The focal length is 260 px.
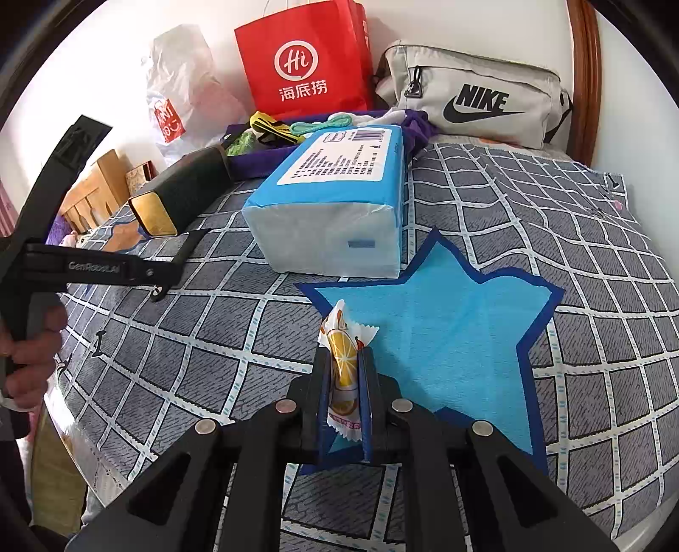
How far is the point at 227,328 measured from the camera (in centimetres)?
14.8

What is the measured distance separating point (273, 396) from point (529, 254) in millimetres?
175

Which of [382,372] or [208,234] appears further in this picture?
[208,234]

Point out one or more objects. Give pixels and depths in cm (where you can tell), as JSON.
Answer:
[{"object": "blue tissue pack", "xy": [335, 195], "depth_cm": 12.9}, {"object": "red paper bag", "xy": [306, 60]}, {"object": "grey Nike bag", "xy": [475, 98], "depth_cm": 29.9}, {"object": "plastic bag", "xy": [183, 98], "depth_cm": 32.4}, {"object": "white wrapper", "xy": [342, 353], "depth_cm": 10.9}]

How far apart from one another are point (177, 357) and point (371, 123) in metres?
0.364

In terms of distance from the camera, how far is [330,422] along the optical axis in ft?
0.345

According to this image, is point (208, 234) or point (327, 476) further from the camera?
point (208, 234)

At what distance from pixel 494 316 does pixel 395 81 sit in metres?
0.437

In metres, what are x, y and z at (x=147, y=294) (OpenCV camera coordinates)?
(-0.176, 0.005, 0.184)

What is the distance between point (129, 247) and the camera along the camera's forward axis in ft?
0.846

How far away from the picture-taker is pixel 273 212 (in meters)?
0.137

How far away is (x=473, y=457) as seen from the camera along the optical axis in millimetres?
54

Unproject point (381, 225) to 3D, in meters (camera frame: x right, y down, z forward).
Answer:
(0.019, -0.032, 0.130)

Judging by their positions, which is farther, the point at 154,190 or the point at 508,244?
the point at 154,190

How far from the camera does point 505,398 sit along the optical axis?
0.095 metres

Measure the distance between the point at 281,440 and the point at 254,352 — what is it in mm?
77

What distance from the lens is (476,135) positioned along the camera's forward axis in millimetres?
348

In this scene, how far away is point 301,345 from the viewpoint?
13.4 centimetres
